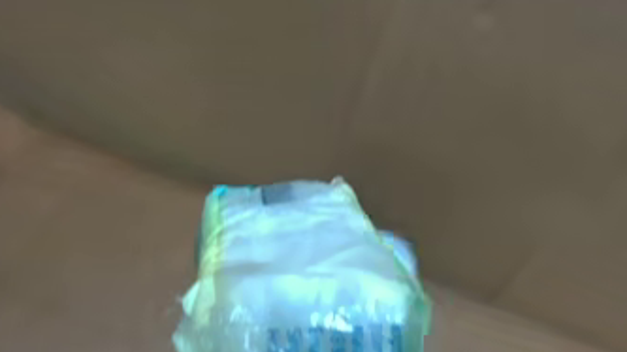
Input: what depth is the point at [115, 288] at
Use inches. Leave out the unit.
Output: 16.3
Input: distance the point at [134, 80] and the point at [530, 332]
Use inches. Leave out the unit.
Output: 13.3
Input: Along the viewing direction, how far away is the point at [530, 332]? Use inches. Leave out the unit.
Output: 17.2
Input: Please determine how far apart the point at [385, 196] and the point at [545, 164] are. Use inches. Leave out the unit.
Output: 4.4
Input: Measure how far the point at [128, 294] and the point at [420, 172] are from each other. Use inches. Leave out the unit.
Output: 8.4
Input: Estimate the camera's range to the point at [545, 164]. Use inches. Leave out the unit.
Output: 13.8
